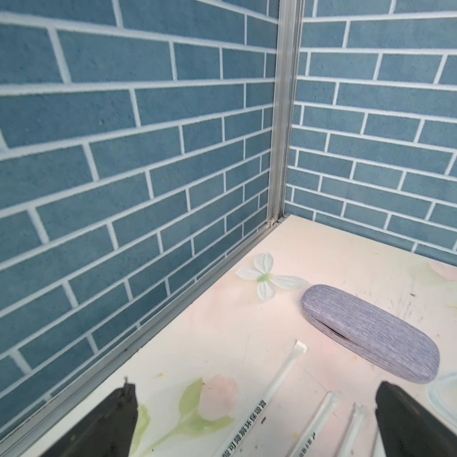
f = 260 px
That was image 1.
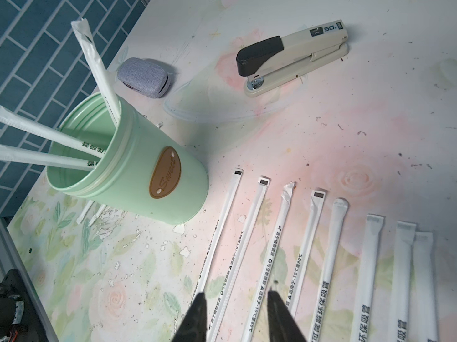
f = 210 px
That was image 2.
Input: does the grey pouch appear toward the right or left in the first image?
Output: right
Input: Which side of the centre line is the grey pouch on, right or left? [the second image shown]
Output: left
